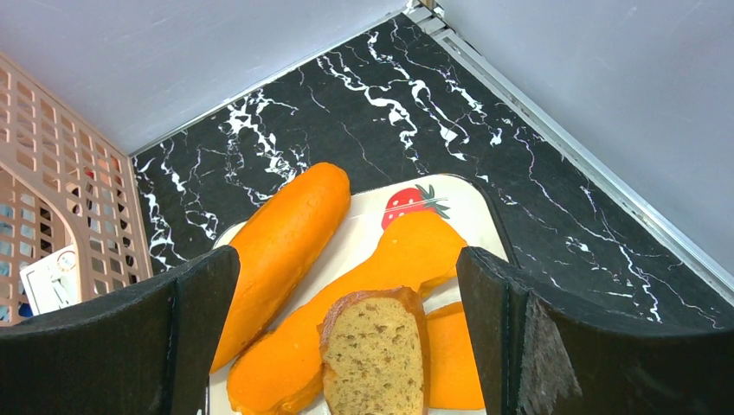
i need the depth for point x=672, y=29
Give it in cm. I'd estimate 27.0 cm.
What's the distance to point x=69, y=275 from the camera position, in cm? Close to 30.4 cm.
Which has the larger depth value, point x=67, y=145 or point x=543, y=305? Point x=67, y=145, it's more distant.
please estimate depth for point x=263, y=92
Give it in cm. Depth: 45.7 cm.
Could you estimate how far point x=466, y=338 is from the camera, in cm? Somewhere near 24.6 cm.
